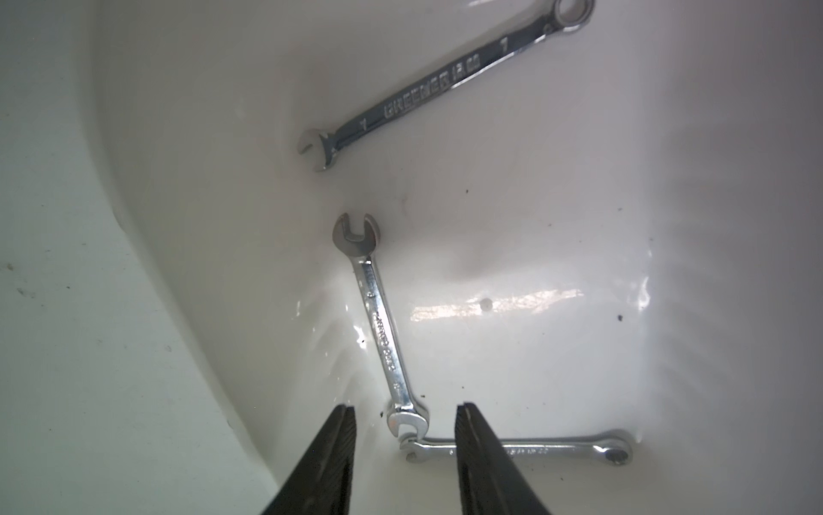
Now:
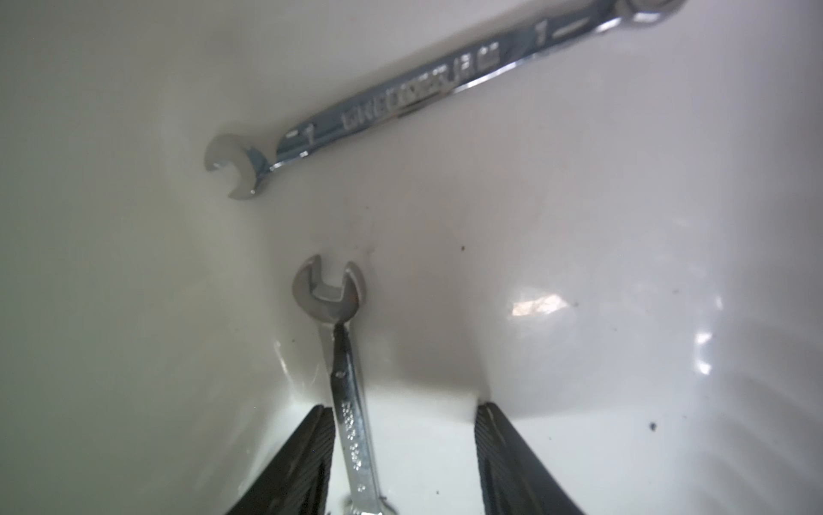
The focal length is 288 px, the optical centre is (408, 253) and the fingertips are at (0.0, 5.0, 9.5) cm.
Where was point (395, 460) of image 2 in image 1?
[423, 360]
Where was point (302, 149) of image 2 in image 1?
[359, 134]
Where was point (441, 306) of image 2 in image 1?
[452, 235]
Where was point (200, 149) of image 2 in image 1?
[294, 139]
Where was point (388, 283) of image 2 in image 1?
[416, 220]
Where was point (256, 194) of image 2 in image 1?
[328, 167]
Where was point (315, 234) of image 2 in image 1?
[367, 192]
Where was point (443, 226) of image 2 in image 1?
[451, 178]
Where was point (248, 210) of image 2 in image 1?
[324, 179]
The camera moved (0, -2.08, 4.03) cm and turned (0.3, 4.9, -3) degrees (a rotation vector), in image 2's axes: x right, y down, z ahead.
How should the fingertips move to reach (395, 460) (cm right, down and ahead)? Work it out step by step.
In image 1: (423, 360)
Lens distortion: small
With the camera's turn undone = (423, 360) rotated by (-0.3, -4.9, 3) degrees = (393, 362)
Shift in y = 362 - 460 = -98 px
Pixels from centre = 362 - 253 = 109 px
Depth = (focal length * move down - pixels from centre * move ahead) / shift = (288 * (-2.08) - 109 * 4.03) / (-98) = (-599.04 - 439.27) / (-98) = -1038.31 / (-98) = 10.6 cm
Right of the camera ≈ -0.4 cm
Down from the camera ≈ 7.1 cm
From the fingertips = (right, down, depth) - fingertips = (-0.4, 7.1, 10.6) - (0.0, 5.0, 9.5) = (-0.4, 2.1, 1.1) cm
Would the fingertips close on that exact spot? no
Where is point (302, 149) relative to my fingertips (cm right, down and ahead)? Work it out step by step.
In image 1: (359, 134)
Lens distortion: small
With the camera's turn undone = (359, 134) rotated by (-0.3, -4.9, 3) degrees = (340, 131)
Shift in x = 340 - 302 = 38 px
Pixels from centre = 340 - 408 = -68 px
Depth = (focal length * move right - pixels from centre * move ahead) / shift = (288 * 0 - (-68) * 4.03) / 38 = (0 - (-274.04)) / 38 = 274.04 / 38 = 7.2 cm
Right of the camera = (x - centre x) * depth / focal length = (302 - 408) * 7.2 / 288 = -2.7 cm
Down from the camera = (y - centre y) * depth / focal length = (149 - 253) * 7.2 / 288 = -2.6 cm
From the fingertips = (right, down, depth) - fingertips = (-2.7, -2.6, 7.2) - (0.0, 5.0, 9.5) = (-2.7, -7.6, -2.3) cm
Would the fingertips close on that exact spot? no
